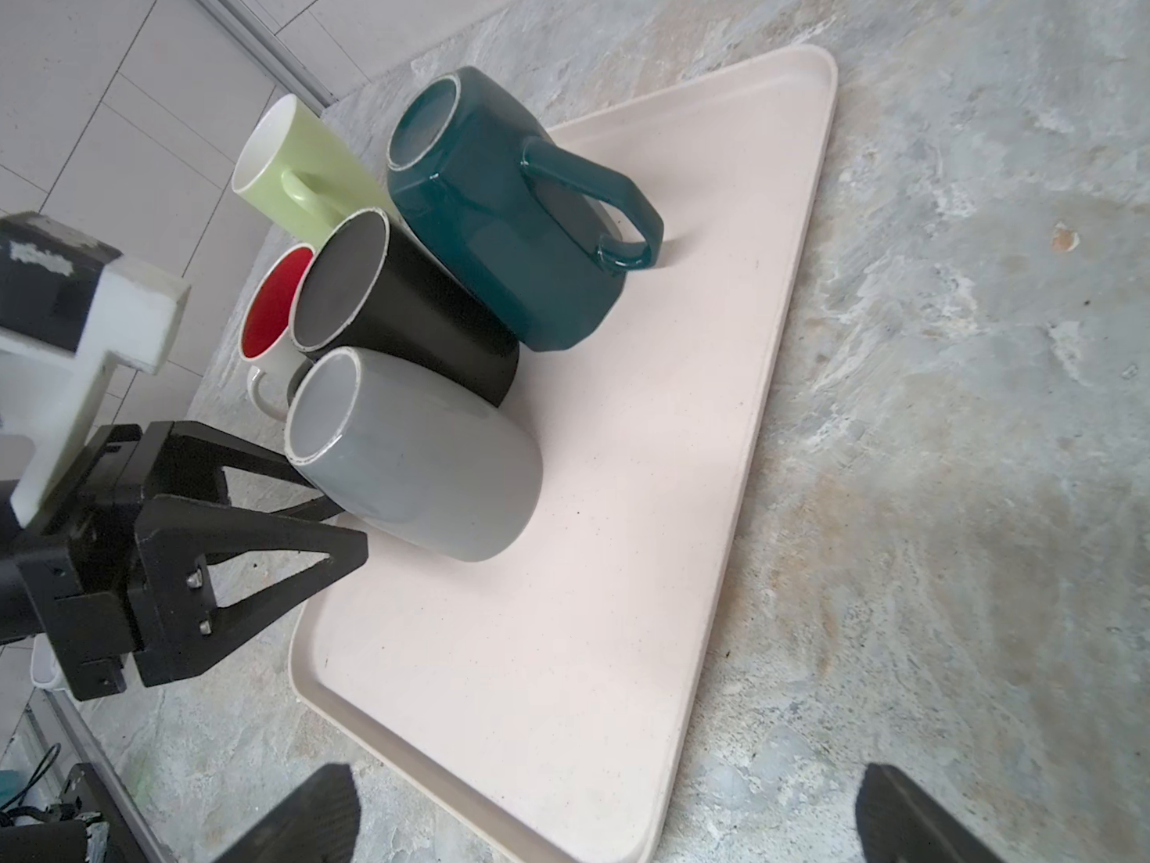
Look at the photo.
- width (the dark green mug located at (491, 192)) (inches): 3
